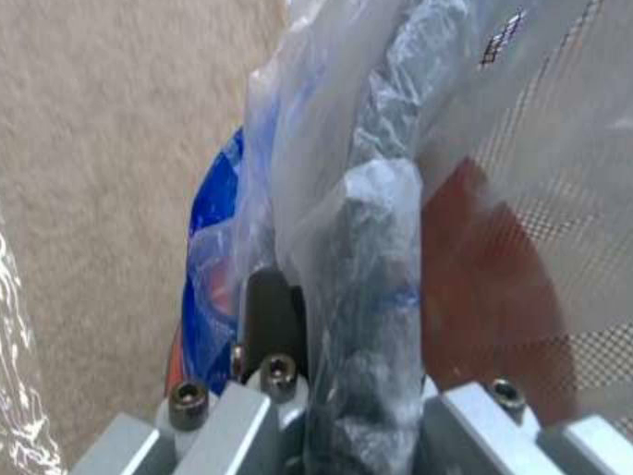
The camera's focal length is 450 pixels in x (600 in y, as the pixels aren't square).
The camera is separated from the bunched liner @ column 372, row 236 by 0.09 m.
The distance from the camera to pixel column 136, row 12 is 0.41 m.
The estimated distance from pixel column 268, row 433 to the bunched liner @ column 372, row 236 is 0.03 m.
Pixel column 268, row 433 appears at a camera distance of 0.08 m.
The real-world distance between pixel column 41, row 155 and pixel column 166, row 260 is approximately 0.12 m.
